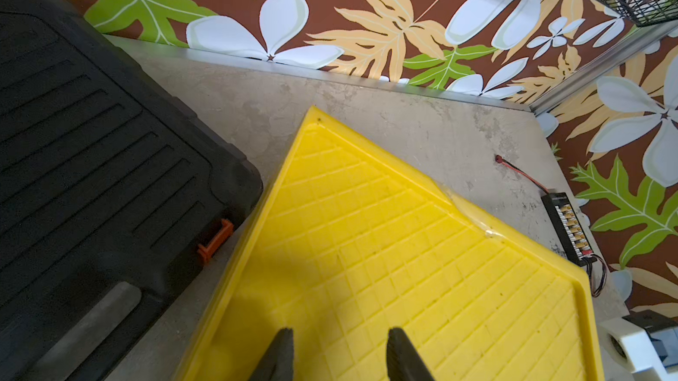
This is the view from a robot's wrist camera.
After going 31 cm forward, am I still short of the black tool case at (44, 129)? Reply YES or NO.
NO
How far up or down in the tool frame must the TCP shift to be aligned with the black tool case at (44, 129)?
You'd move 0.024 m up.
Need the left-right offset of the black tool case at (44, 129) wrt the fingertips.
My estimate is 0.222 m to the left.
